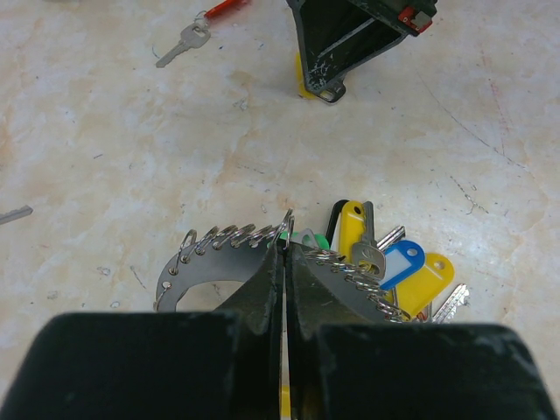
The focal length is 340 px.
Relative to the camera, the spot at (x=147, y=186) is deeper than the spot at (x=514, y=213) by 0.037 m.
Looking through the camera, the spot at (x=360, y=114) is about 0.246 m away.
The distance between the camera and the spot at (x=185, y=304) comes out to 0.216 m.
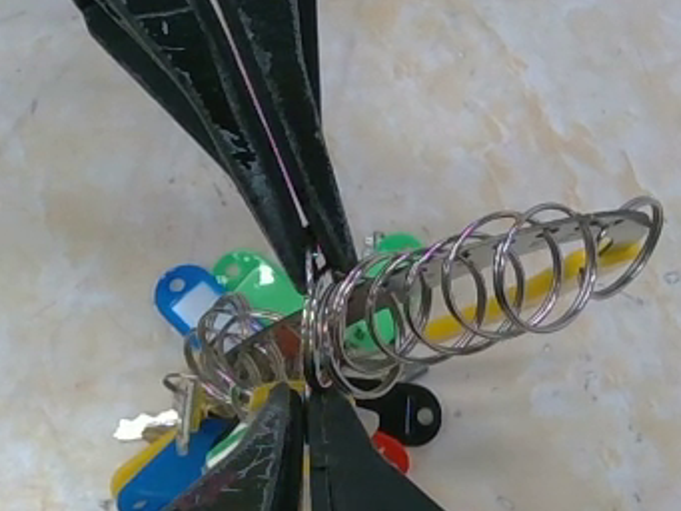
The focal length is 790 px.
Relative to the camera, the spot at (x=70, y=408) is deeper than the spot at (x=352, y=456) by 0.156 m.
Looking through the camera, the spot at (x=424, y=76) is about 0.328 m away.
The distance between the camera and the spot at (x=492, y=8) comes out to 0.346 m.
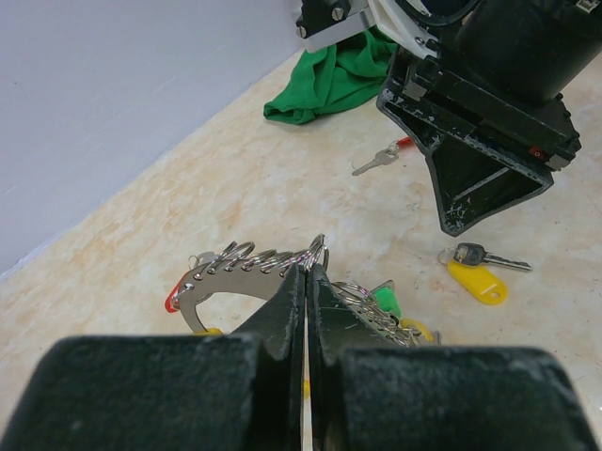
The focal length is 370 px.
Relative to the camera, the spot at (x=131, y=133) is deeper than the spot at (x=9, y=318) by 0.131 m.
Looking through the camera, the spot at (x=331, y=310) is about 0.100 m away.
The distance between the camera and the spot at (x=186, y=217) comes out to 0.452 m.
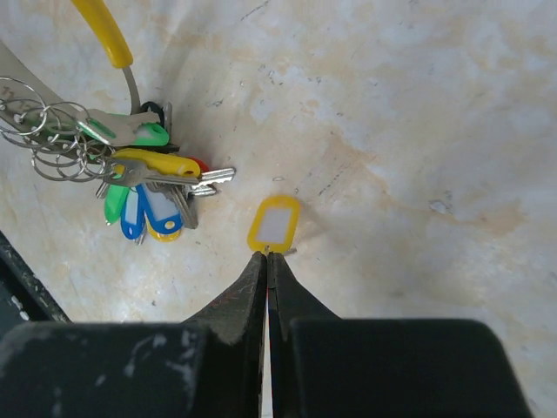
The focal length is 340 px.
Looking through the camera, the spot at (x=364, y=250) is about 0.181 m away.
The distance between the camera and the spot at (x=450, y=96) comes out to 0.156 m.
